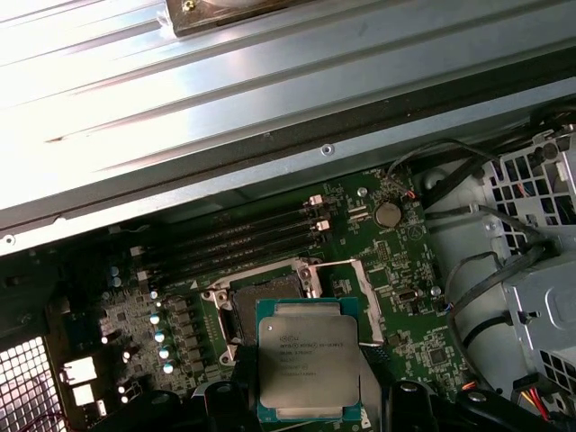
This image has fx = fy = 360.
Which lies at a shorter distance from the camera: the surface at column 348, row 350 or the surface at column 193, row 262? Answer in a sentence.
That's the surface at column 348, row 350.
From this vantage point, how far off is the flat square silver-topped cpu seen at column 308, row 368 in millimetres? Tell me briefly.
About 148 mm.
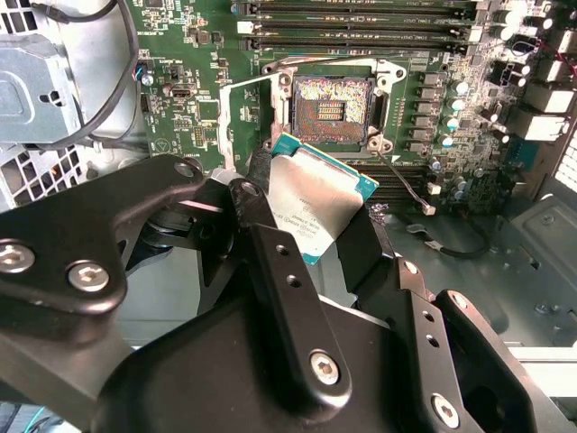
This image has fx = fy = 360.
Which lies at a shorter distance from the camera: the surface at column 242, row 290 or the surface at column 477, row 68? Answer in a sentence.
That's the surface at column 242, row 290.
From this vantage point, how far off is the surface at column 517, row 364 in millimetres? Tell me briefly.
About 89 mm.
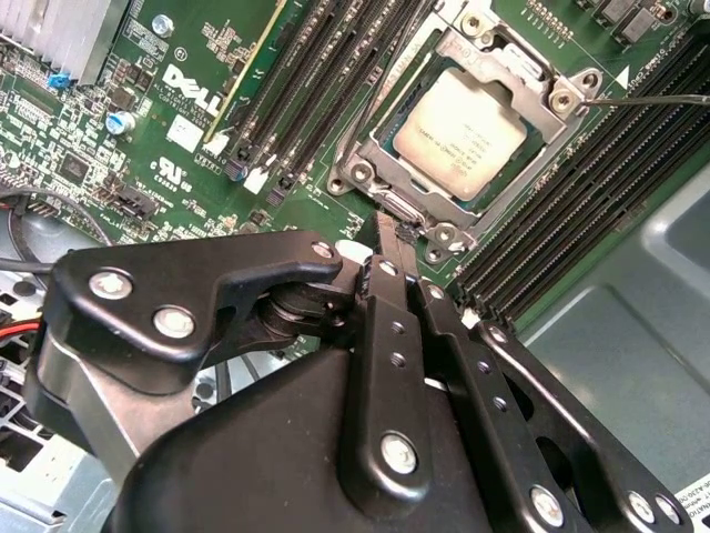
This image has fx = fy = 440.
Which lies at a shorter distance from the camera: the surface at column 383, row 309 or the cpu cover seen at column 555, row 103? Answer in a sentence.
That's the surface at column 383, row 309.
From this vantage point, how far off is the surface at column 443, row 170 in millimetres? Tell me briefly.
About 182 mm.
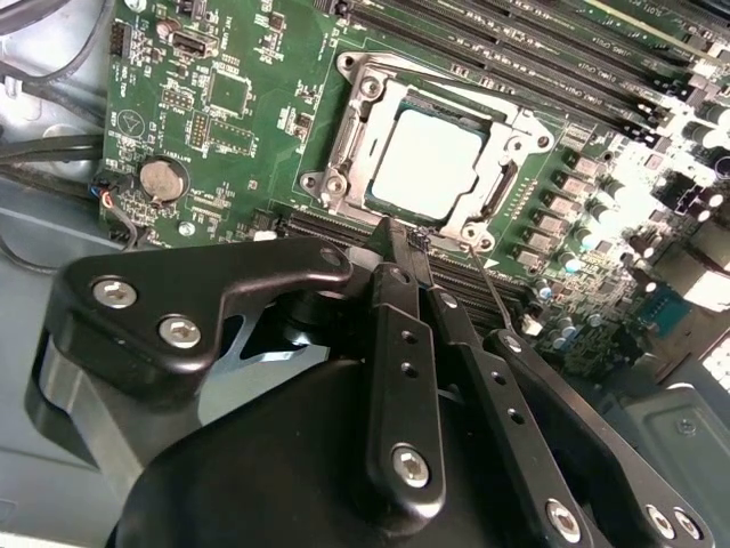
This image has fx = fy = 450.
Which lies at a shorter distance from the camera: the surface at column 392, row 376 or the surface at column 573, row 224? Answer in a sentence.
That's the surface at column 392, row 376.
From this vantage point, how far off is the triangle sign seen at column 135, row 120 in millimetres? Tell me briefly.
About 203 mm.
